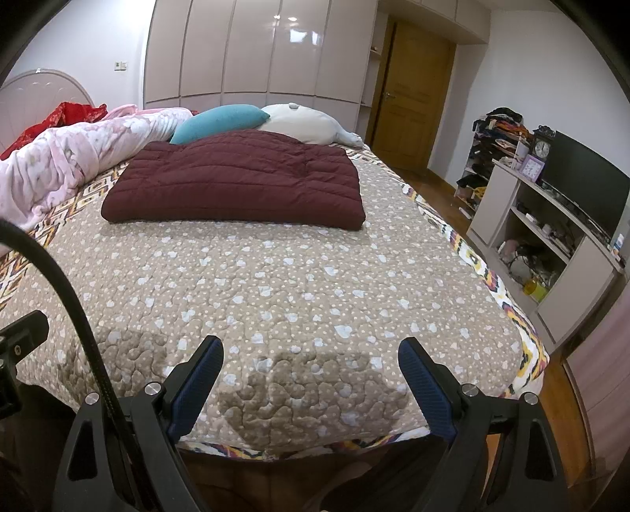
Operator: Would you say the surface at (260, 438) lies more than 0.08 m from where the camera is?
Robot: yes
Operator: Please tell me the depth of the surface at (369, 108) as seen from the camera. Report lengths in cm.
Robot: I'd estimate 220 cm.
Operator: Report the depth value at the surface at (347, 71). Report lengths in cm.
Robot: Its depth is about 156 cm.
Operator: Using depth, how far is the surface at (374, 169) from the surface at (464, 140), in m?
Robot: Close to 2.35 m.
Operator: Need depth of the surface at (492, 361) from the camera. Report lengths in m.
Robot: The depth is 0.23 m.
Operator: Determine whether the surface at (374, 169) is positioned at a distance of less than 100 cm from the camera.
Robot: yes
